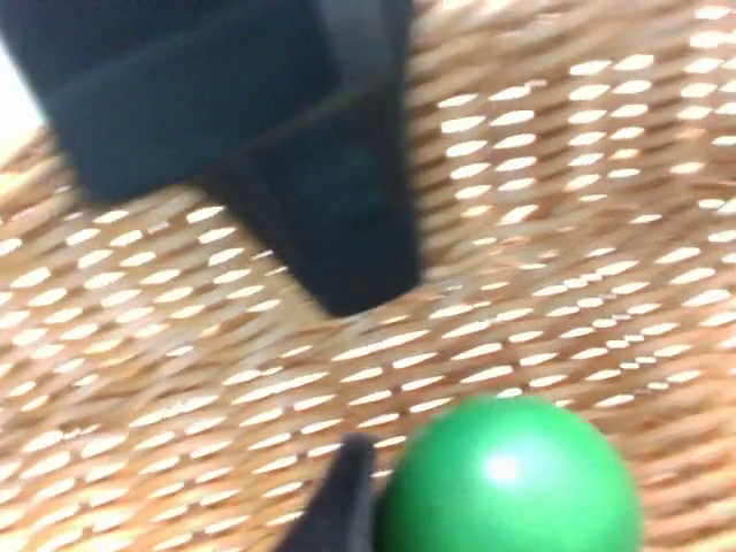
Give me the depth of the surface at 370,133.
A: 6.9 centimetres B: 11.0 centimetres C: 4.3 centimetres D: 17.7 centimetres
B: 11.0 centimetres
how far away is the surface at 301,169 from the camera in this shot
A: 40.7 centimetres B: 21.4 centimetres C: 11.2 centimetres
C: 11.2 centimetres
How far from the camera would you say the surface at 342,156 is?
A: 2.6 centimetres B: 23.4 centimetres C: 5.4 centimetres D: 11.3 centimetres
D: 11.3 centimetres
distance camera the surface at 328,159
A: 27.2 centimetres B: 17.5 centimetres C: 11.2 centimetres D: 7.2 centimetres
C: 11.2 centimetres
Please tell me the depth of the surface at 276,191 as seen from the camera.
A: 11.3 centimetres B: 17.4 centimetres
A: 11.3 centimetres
